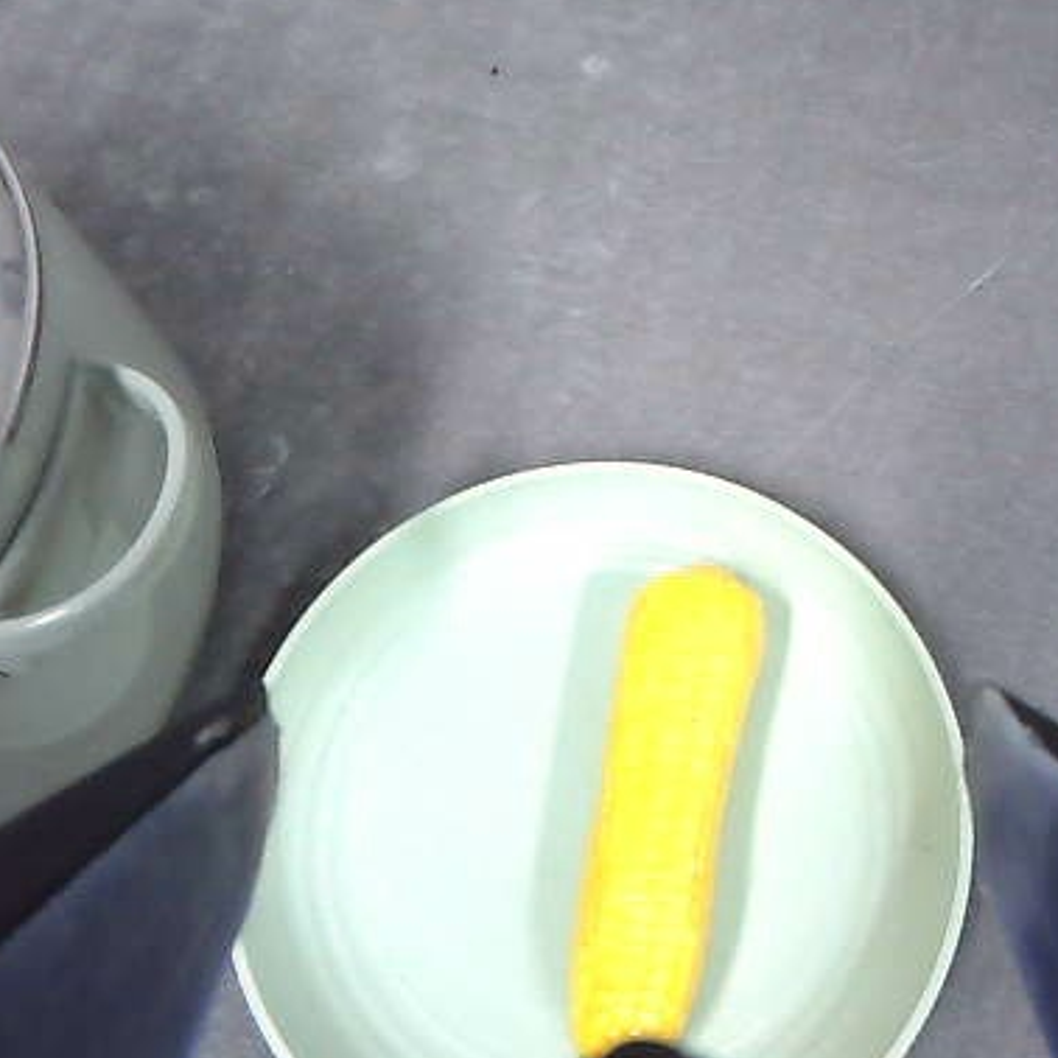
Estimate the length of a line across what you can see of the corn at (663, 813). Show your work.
True span ≈ 3.1 cm
Opposite edges: (600, 802), (721, 824)
Span in the image = √((721 − 600)² + (824 − 802)²) = 123 px
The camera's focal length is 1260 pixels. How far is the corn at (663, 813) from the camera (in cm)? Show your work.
Distance = focal length × true span / span in the image = 1260 × 3.1 / 123 = 31.8 cm
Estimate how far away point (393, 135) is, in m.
0.490
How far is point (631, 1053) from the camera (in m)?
0.130
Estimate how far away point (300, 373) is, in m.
0.440
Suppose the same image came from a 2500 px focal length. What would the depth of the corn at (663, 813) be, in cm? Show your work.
Distance = focal length × true span / span in the image = 2500 × 3.1 / 123 = 63.0 cm
